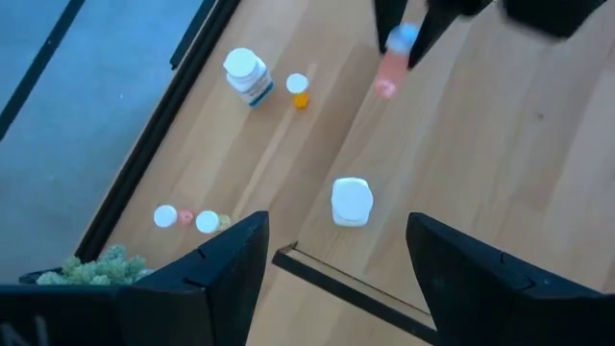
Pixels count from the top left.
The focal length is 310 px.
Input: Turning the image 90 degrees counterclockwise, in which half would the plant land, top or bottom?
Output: Bottom.
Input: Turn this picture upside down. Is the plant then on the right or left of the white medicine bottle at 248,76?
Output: Right.
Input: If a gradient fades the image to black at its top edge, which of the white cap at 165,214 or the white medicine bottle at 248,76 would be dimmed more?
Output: The white medicine bottle.
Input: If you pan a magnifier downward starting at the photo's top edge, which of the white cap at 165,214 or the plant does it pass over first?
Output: The white cap.
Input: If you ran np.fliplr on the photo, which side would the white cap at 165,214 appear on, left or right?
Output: Right.
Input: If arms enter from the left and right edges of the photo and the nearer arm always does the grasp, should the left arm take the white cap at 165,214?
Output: Yes.
